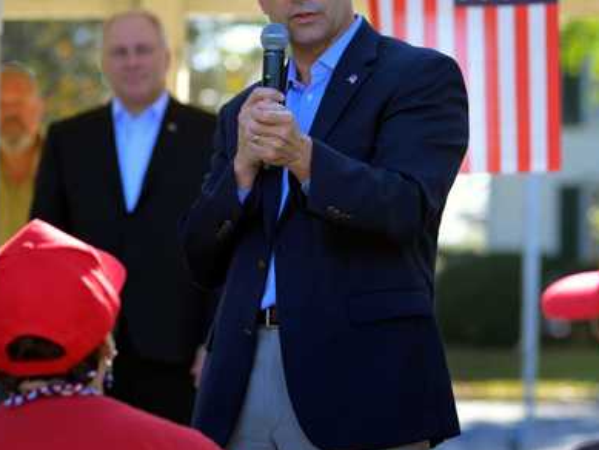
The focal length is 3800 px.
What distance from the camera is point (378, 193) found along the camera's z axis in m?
8.54

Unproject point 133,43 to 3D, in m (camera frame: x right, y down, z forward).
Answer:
(-0.61, -0.66, 13.86)

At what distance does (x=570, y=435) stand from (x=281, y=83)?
35346mm

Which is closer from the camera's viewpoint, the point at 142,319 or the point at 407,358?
the point at 407,358

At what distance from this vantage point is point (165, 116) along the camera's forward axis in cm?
1381

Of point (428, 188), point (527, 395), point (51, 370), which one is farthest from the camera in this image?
point (527, 395)

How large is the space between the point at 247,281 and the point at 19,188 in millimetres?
7626

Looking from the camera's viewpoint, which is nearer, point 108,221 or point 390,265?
point 390,265

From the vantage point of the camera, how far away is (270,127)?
329 inches

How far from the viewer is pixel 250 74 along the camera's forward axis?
4946 centimetres

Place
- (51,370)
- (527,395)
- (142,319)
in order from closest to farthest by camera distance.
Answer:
(51,370) → (142,319) → (527,395)

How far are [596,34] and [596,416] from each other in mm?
6588

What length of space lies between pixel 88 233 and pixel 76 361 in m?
6.80

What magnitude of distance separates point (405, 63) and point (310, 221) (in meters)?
0.45

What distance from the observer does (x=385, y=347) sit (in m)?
8.91

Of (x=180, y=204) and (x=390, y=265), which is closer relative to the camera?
(x=390, y=265)

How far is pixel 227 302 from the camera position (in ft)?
30.4

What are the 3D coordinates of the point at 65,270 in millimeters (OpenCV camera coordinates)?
(-412, 80, 6700)

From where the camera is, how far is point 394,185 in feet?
28.3

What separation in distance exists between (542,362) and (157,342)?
56.6m

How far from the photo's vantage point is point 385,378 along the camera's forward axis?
29.1 feet

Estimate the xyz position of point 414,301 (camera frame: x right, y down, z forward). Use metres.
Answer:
(0.27, 0.18, 9.00)

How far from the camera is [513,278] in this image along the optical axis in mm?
75427
